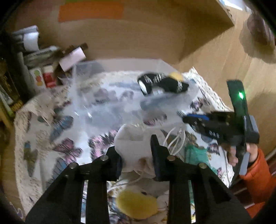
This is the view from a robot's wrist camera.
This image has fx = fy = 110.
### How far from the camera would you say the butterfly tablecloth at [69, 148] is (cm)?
Approx. 13.9 cm.

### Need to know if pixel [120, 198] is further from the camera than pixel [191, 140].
No.

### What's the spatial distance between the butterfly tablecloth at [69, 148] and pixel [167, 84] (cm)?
Approx. 18.9 cm.

